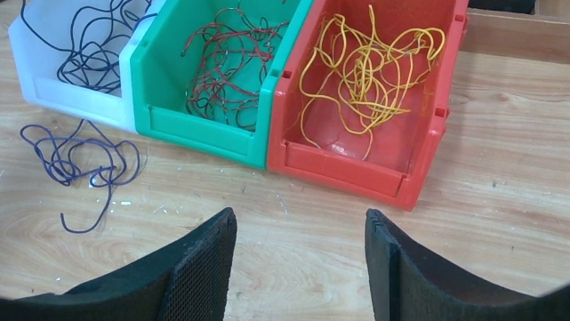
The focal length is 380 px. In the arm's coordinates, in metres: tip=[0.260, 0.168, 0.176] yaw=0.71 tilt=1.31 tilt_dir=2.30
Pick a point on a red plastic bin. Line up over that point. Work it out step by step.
Red plastic bin: at (413, 3)
Spot straight below the gripper: (324, 285)
Offset right in the image ≈ 0.081 m
Offset up in the image ≈ 0.220 m
Image right, in the arm's axes = (cos(yaw), sin(yaw)) = (cos(0.71), sin(0.71)) = (0.758, 0.652)
Image up, in the arm's axes = (-sin(yaw), cos(yaw)) = (-0.652, 0.758)
Move = offset right × image right + offset up × image up = 0.081 × (0.758, 0.652) + 0.220 × (-0.652, 0.758) = (-0.082, 0.220) m
Goal = tip + move = (0.260, 0.168) + (-0.082, 0.220) = (0.178, 0.388) m
Length of the move = √((-0.082)² + 0.220²) = 0.235 m
Lined up before the move (within 0.02 m)? 0.235 ≥ 0.02, so no
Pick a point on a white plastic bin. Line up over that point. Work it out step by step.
White plastic bin: at (107, 114)
Spot straight below the gripper: (324, 285)
Offset right in the image ≈ -0.186 m
Offset up in the image ≈ 0.139 m
Image right, in the arm's axes = (cos(yaw), sin(yaw)) = (cos(0.71), sin(0.71)) = (0.758, 0.652)
Image up, in the arm's axes = (-sin(yaw), cos(yaw)) = (-0.652, 0.758)
Move = offset right × image right + offset up × image up = -0.186 × (0.758, 0.652) + 0.139 × (-0.652, 0.758) = (-0.232, -0.016) m
Goal = tip + move = (0.260, 0.168) + (-0.232, -0.016) = (0.028, 0.152) m
Length of the move = √((-0.232)² + (-0.016)²) = 0.233 m
Lined up before the move (within 0.02 m)? 0.233 ≥ 0.02, so no
